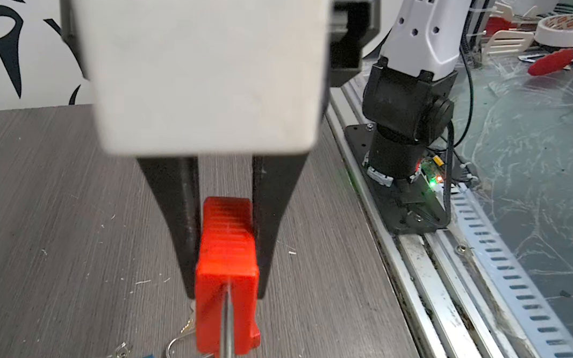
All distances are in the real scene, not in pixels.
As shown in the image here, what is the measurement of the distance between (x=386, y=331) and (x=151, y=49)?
36.6cm

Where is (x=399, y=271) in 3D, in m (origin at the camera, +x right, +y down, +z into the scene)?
(0.117, 0.095, 0.414)

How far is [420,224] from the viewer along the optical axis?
453 mm

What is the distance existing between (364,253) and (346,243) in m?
0.023

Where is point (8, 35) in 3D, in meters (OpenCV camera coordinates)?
(-0.504, -0.246, 0.588)

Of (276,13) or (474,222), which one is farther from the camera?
(474,222)

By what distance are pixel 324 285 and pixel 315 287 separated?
0.033ft

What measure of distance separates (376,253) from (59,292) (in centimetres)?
35.8

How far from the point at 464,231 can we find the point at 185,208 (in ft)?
1.364

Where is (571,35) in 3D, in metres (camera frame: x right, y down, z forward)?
(0.488, -0.233, 0.743)

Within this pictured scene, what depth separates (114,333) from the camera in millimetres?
331

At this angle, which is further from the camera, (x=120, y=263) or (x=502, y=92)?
(x=502, y=92)

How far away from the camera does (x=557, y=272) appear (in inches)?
16.70

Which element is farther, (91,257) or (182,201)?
(91,257)

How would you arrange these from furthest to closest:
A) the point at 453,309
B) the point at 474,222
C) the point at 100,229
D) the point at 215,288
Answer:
the point at 474,222, the point at 100,229, the point at 453,309, the point at 215,288

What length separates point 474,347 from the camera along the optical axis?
36.1 cm

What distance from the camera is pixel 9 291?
0.350 meters

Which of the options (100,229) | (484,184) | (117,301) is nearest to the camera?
(117,301)

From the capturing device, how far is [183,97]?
5.9 cm

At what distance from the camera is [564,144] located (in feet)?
1.916

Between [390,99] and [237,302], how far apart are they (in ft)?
1.167

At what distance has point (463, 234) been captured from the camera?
454 mm

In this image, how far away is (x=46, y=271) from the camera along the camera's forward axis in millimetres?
372
